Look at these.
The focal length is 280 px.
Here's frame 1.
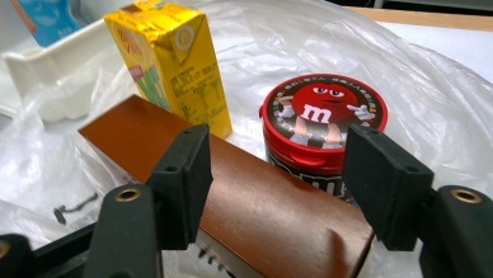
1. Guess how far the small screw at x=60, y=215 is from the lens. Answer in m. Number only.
0.180
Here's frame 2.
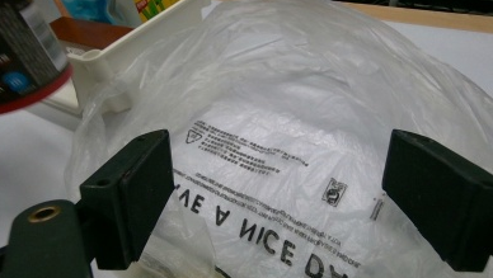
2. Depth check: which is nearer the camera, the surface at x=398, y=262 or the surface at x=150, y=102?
surface at x=398, y=262
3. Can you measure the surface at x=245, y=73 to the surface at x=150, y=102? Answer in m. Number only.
0.110
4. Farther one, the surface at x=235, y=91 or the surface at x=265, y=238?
surface at x=235, y=91
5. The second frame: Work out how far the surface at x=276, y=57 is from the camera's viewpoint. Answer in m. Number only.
0.300
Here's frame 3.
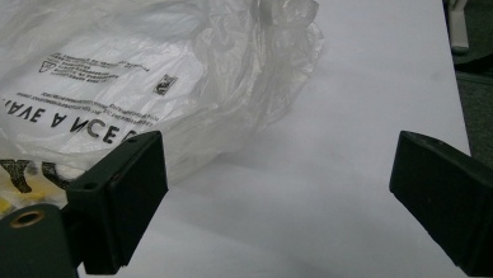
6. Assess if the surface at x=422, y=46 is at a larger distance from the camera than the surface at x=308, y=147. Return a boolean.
true
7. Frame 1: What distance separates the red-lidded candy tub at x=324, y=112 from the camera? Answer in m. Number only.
0.137
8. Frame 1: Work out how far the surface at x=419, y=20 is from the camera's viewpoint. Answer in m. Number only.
0.373
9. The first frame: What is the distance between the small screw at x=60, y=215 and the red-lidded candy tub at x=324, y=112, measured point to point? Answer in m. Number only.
0.176
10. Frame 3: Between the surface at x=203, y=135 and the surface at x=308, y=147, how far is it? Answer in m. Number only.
0.068
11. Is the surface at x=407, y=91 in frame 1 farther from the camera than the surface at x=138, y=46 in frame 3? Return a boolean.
false
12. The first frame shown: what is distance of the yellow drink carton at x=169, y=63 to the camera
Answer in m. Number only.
0.167
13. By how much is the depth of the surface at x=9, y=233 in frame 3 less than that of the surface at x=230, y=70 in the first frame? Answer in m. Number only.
0.224
